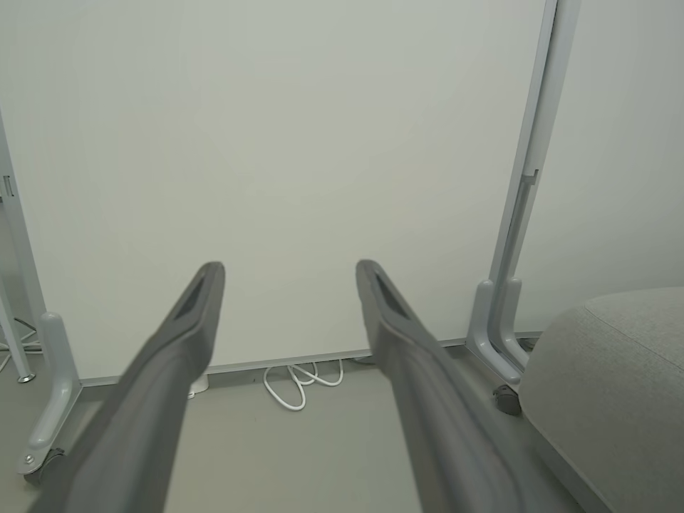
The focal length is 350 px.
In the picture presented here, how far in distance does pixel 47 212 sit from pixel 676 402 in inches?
37.40

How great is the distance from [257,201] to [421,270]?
0.40 meters

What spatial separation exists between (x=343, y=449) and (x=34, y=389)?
73.6 centimetres

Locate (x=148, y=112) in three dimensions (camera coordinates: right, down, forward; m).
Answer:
(-0.323, -0.243, 0.540)

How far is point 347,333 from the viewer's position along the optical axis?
825mm

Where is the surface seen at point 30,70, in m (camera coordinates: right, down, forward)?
(-0.486, -0.293, 0.467)

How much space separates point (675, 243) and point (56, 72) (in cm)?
147.3

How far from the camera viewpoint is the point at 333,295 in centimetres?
77.6

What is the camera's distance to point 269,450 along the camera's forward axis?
2.197ft

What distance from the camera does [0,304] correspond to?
690 mm

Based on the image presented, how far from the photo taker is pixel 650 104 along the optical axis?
812mm

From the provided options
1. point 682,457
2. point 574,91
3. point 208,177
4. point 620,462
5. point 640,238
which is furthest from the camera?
point 640,238

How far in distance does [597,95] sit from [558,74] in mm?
114

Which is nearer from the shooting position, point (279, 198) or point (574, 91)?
point (279, 198)

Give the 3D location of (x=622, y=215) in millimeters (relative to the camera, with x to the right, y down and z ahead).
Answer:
(691, -102, 919)

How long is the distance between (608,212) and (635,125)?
0.20 metres

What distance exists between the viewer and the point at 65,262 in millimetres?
587

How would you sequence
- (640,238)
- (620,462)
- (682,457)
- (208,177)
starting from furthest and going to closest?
1. (640,238)
2. (208,177)
3. (620,462)
4. (682,457)

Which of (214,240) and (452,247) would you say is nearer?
(214,240)

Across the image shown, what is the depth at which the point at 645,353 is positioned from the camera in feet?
1.60

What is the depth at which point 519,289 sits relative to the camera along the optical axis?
919mm

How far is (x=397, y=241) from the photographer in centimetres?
77.0
